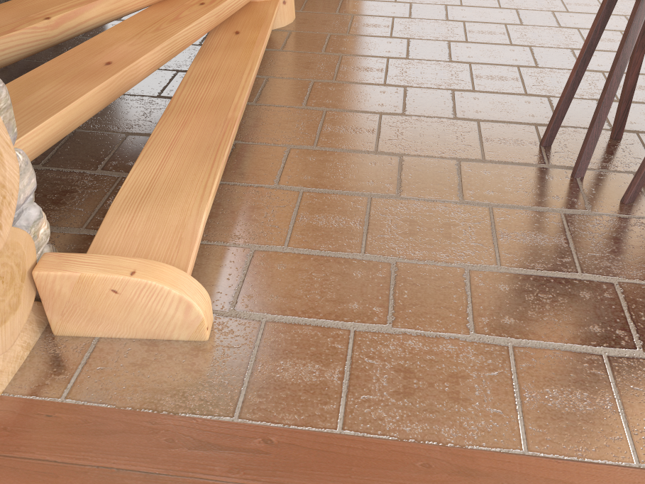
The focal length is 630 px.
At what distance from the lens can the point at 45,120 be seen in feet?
7.34

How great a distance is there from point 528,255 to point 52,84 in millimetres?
1986

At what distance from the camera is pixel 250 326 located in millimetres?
2101

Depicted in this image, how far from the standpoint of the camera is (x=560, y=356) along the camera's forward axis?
2007 millimetres

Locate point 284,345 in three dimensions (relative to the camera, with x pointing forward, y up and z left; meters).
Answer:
(2.03, -0.34, 0.12)

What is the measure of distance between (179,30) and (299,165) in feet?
3.02

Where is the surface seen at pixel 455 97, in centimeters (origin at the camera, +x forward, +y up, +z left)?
(358, 82, -75)

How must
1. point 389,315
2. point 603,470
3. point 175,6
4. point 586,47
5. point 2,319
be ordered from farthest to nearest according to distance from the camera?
1. point 175,6
2. point 586,47
3. point 389,315
4. point 2,319
5. point 603,470

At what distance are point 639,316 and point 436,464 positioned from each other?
3.23 feet

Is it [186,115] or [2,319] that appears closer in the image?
[2,319]

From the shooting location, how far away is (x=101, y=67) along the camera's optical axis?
2.68 meters

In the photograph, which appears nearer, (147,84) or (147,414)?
(147,414)

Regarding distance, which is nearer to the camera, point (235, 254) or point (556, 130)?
point (235, 254)

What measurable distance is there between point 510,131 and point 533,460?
6.52ft

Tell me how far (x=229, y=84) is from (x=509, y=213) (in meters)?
1.53

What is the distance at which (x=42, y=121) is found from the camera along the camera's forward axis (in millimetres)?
2228

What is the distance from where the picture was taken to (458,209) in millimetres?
2677

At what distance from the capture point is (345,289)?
2252 millimetres

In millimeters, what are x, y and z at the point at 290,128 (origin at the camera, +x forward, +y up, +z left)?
(3243, 580, 163)

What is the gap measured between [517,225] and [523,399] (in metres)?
0.92

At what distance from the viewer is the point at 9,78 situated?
3.69 m

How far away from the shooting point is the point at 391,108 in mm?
3449

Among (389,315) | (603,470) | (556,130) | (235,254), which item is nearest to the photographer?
(603,470)
